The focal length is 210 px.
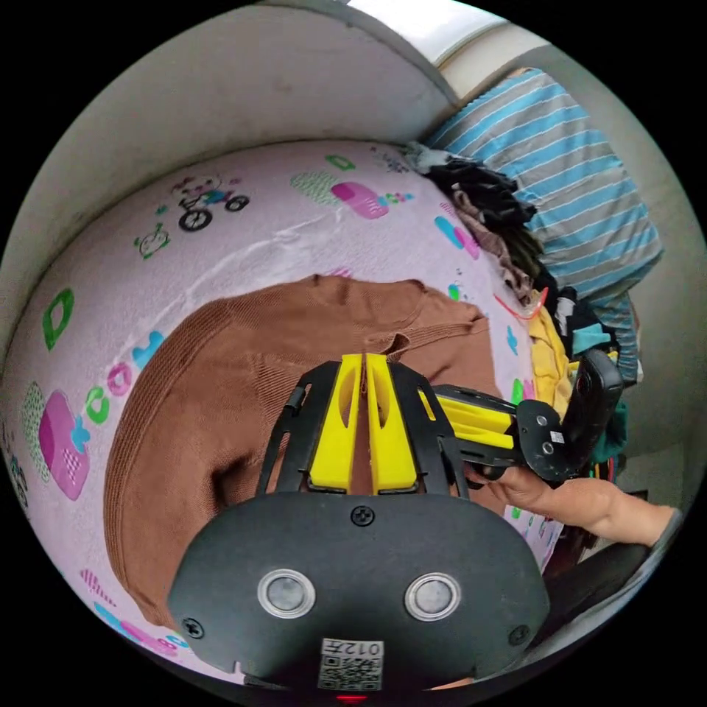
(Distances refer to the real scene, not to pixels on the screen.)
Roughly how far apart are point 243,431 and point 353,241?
13.51 inches

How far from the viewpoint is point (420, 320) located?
34.9 cm

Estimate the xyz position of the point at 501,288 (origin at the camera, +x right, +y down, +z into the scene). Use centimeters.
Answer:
(52.2, -26.1, 61.6)

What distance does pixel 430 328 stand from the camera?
34.7 centimetres

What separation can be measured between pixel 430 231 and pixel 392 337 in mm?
395

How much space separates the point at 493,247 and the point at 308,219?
2.266 feet

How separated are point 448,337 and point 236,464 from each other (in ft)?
1.250

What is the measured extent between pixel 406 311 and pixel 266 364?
0.238 metres

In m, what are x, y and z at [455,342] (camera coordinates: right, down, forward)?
(0.191, -0.036, 0.374)

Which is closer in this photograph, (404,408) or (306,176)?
(404,408)

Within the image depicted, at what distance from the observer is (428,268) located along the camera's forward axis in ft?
1.373

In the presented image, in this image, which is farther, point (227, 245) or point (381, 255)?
point (381, 255)

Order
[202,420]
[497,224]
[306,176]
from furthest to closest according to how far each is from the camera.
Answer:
[497,224], [306,176], [202,420]

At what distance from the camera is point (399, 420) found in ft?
0.269

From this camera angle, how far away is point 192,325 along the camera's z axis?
0.613ft

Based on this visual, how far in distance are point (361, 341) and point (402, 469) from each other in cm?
22.7

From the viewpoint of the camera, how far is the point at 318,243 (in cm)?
30.2

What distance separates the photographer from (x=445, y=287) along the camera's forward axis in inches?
16.87

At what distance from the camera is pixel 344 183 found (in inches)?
15.13

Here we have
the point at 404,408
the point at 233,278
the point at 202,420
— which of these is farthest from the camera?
the point at 233,278

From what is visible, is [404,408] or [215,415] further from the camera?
[215,415]

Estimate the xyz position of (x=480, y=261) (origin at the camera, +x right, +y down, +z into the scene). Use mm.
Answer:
(428, -341, 594)

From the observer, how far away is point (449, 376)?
34.5 centimetres
